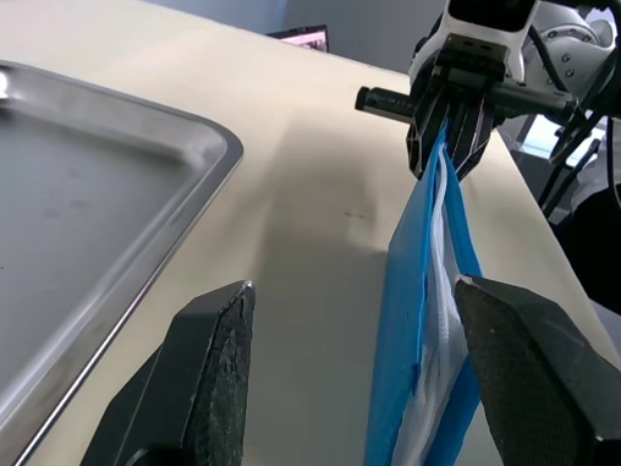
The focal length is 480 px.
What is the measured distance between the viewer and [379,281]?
262 millimetres

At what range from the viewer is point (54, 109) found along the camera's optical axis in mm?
340

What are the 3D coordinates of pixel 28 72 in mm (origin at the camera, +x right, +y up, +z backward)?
(-200, 113, -339)

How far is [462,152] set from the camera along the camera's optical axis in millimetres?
230

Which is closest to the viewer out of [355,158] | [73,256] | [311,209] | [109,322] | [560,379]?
[560,379]

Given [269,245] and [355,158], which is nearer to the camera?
[269,245]

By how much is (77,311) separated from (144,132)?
0.571 feet

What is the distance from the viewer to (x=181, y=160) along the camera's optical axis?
0.323 metres

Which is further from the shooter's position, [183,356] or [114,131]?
[114,131]

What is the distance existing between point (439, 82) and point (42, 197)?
224 mm

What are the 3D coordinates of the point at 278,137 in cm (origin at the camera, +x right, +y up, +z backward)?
(-2.7, 7.7, -39.4)

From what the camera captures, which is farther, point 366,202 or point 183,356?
point 366,202

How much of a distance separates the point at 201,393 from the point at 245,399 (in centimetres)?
2.8

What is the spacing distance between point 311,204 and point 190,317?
242 millimetres

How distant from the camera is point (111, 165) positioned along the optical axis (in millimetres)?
303

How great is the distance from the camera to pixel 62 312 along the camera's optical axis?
0.636 feet

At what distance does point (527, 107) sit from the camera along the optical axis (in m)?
0.254

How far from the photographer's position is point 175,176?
0.305 meters

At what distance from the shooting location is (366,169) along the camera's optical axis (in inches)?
14.99

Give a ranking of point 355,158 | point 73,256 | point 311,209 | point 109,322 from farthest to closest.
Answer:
point 355,158 > point 311,209 > point 73,256 > point 109,322

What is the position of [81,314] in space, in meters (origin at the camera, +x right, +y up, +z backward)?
(-0.094, -0.034, -0.196)
